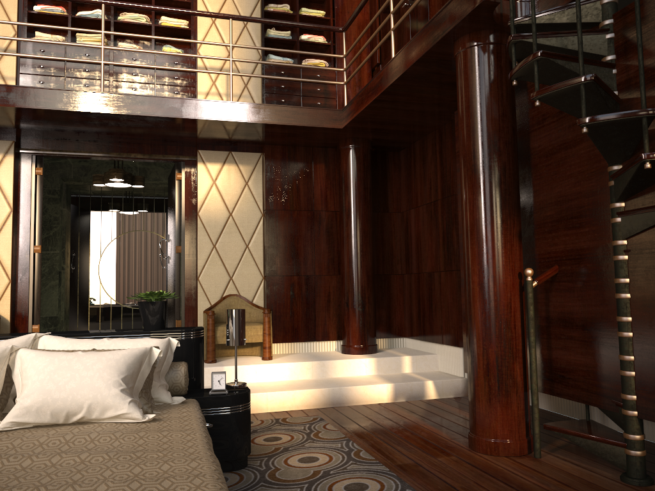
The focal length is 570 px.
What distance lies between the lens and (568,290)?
2833 millimetres

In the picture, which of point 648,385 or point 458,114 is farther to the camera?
point 458,114

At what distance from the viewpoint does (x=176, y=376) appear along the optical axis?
2639 mm

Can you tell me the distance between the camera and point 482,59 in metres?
3.00

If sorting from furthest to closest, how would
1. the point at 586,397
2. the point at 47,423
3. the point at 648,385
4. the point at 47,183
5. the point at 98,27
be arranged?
the point at 47,183 → the point at 98,27 → the point at 586,397 → the point at 648,385 → the point at 47,423

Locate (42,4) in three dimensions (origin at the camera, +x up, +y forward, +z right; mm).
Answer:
(2232, 5243, -2634)

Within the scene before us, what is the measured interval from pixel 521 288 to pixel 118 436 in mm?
2065

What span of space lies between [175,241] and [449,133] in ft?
8.58

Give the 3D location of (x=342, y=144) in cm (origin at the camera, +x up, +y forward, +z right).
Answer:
(92, 514, 14)

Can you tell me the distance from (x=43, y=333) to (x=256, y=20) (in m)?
3.17

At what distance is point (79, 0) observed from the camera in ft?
14.1

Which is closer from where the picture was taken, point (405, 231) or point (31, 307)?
point (31, 307)

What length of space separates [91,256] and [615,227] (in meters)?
5.77

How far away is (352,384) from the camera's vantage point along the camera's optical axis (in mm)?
4233

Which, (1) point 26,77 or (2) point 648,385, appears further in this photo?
(1) point 26,77

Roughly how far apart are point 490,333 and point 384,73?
197 centimetres

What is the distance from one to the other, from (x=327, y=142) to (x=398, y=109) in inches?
42.4

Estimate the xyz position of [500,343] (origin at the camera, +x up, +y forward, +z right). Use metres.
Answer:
(-0.50, 2.88, 0.88)

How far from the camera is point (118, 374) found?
2100mm

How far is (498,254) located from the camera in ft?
9.56

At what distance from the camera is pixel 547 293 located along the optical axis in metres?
2.98

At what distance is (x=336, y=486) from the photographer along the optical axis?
2435 millimetres

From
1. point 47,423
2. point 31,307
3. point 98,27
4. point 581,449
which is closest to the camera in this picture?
point 47,423
